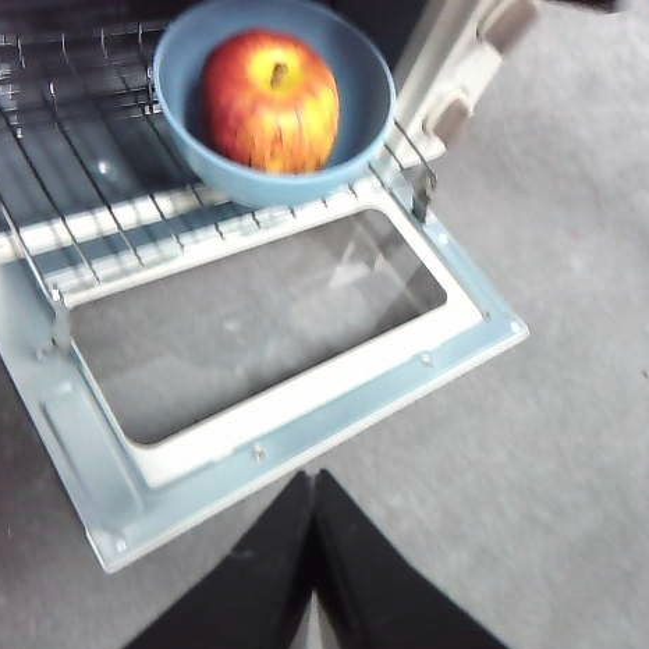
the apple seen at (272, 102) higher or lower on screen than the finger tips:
higher
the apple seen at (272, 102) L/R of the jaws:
left
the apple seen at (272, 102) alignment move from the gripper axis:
left: 2 centimeters, up: 7 centimeters
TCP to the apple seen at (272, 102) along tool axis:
24 centimeters
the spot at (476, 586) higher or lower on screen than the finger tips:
lower
